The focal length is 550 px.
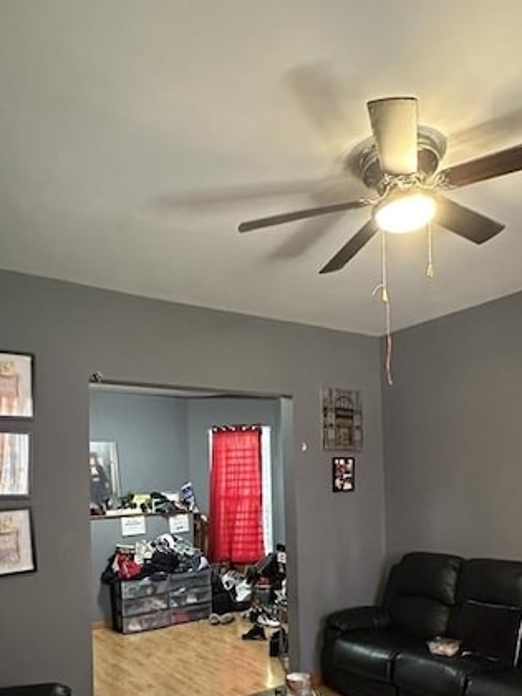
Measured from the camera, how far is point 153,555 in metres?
5.79

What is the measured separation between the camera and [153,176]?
8.04 ft

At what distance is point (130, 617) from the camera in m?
5.30

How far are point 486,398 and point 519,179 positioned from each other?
1890 millimetres

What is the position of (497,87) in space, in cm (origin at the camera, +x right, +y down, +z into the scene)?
(75, -77, 203)

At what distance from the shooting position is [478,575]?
353 centimetres

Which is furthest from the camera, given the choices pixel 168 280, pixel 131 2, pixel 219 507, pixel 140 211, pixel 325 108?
pixel 219 507

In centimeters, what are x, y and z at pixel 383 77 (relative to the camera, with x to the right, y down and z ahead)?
(38, -78, 198)

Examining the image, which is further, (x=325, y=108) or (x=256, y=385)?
(x=256, y=385)

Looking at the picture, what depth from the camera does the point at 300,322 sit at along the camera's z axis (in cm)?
445

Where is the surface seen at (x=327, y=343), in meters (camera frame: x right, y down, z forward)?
(0.53, 0.04, 4.61)

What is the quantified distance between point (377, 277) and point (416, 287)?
394mm

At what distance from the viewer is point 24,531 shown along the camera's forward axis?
9.66 feet

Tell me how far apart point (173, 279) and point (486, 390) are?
2.33 m

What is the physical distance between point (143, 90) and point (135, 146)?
295 millimetres

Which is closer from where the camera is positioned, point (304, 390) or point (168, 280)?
point (168, 280)

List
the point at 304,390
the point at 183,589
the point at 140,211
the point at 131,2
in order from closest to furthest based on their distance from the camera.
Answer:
the point at 131,2 → the point at 140,211 → the point at 304,390 → the point at 183,589

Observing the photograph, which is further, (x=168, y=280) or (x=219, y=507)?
(x=219, y=507)

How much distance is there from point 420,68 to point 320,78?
0.98ft

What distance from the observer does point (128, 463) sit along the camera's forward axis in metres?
6.59

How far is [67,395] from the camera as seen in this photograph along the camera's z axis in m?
3.31

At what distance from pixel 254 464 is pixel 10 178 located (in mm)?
4823

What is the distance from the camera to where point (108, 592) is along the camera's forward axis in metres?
5.59
